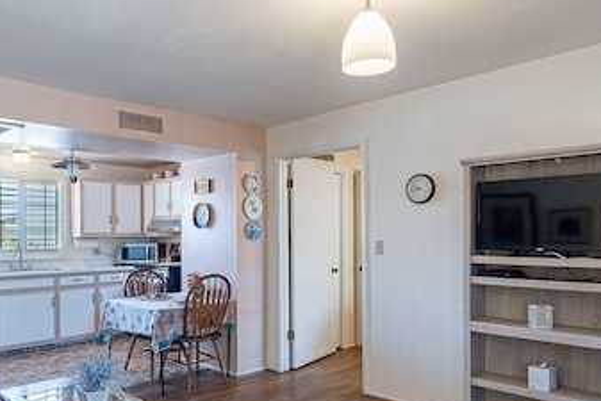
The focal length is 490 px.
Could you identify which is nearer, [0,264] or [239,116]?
[239,116]

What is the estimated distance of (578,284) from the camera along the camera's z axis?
2.90 metres

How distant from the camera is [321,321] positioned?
5.26m

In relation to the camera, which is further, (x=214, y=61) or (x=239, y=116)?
(x=239, y=116)

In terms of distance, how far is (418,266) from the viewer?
384 cm

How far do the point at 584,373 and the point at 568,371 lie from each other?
0.08 m

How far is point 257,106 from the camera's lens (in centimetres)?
414

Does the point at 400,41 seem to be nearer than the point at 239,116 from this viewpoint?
Yes

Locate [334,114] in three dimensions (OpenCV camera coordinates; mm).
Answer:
(276, -747, 4465)

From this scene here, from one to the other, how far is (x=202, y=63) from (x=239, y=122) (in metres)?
1.61

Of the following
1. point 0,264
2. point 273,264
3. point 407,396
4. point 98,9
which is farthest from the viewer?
point 0,264

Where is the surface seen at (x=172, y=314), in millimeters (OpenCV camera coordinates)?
(-1134, 1001, 4101)

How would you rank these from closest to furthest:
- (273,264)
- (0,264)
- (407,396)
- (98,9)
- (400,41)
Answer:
(98,9) → (400,41) → (407,396) → (273,264) → (0,264)

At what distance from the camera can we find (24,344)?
523cm

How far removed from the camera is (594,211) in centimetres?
292

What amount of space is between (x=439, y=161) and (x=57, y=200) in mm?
5115

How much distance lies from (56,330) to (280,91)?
4.08 meters

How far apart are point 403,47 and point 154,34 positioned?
4.73 ft

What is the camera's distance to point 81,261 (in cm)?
659

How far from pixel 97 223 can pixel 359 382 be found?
4085mm

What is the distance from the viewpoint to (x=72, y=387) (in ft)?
9.01

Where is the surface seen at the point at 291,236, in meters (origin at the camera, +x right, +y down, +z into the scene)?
(-0.11, 0.37, 4.86)

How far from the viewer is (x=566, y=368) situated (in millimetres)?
3128
